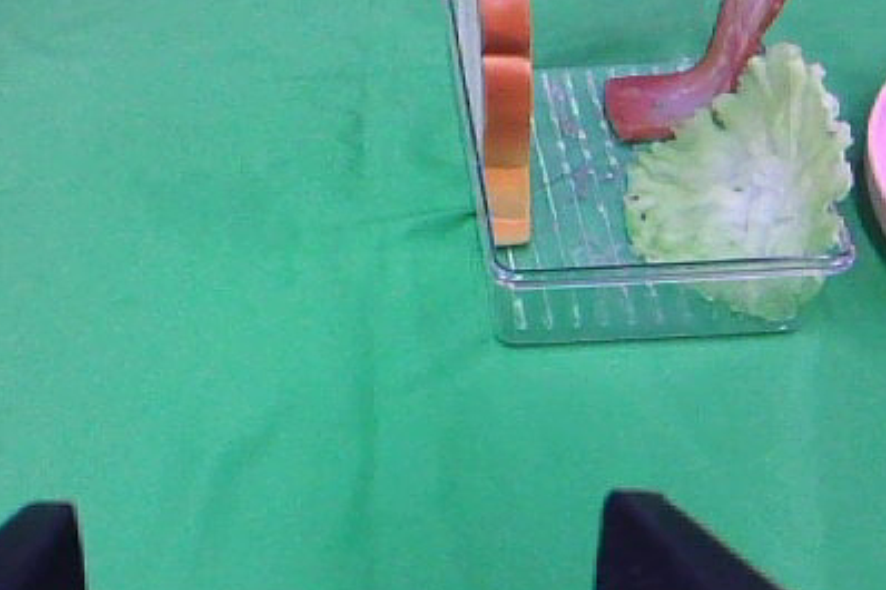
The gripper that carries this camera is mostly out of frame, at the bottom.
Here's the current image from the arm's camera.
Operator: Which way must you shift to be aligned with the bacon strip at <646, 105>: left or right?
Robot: Right.
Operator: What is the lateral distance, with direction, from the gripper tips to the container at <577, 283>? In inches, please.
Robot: 3.7 in to the right.
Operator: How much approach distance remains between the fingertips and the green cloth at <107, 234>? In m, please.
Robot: Approx. 0.367 m.
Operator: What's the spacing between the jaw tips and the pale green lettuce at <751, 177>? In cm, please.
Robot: Approx. 39.6 cm.
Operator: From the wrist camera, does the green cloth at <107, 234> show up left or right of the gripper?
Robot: Left.
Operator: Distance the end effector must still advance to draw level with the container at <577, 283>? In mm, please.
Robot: Approx. 275 mm.
